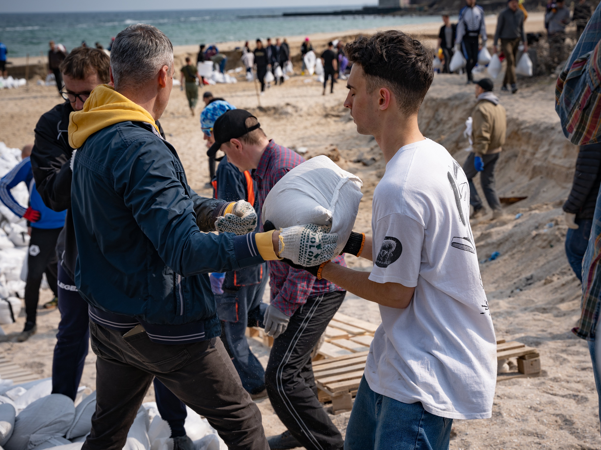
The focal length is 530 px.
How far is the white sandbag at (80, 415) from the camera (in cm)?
302.0
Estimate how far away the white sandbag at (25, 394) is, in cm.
333.4
